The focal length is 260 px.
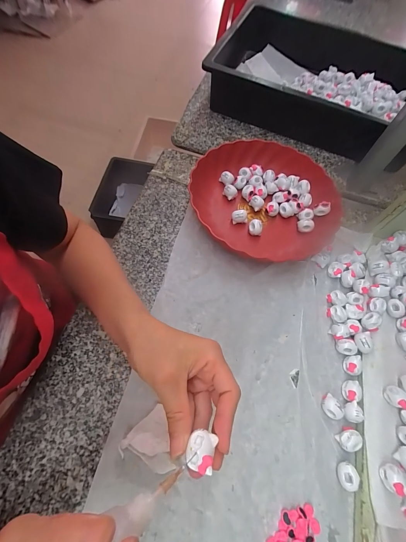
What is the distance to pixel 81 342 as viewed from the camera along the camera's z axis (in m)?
0.337

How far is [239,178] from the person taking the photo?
469 millimetres

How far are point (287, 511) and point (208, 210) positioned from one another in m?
0.409

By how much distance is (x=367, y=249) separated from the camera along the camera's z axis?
1.380 feet

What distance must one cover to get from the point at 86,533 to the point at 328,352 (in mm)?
330

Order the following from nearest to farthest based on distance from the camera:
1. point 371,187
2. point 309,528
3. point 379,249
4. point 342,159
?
point 309,528 < point 379,249 < point 371,187 < point 342,159

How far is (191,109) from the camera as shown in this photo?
1.904 ft

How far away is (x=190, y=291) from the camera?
380mm

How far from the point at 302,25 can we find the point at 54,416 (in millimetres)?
881

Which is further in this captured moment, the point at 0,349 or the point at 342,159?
the point at 342,159

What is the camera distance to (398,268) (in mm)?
389

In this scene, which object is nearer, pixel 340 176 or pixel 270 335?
pixel 270 335

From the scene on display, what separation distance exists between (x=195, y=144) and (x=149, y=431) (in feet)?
1.649

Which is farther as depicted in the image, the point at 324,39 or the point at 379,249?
the point at 324,39

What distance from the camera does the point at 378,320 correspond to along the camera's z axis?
350 mm

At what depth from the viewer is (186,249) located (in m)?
0.411

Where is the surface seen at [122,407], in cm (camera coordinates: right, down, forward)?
(-9.7, 16.5, 30.9)

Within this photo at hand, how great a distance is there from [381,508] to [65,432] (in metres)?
0.354

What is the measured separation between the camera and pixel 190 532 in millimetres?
264

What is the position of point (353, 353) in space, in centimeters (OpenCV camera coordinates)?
(20.5, 11.2, 34.7)

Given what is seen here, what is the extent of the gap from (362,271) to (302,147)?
0.309 meters

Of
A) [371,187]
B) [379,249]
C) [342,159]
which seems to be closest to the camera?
[379,249]

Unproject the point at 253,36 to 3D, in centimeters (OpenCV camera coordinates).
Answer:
(12.0, -56.2, 61.4)
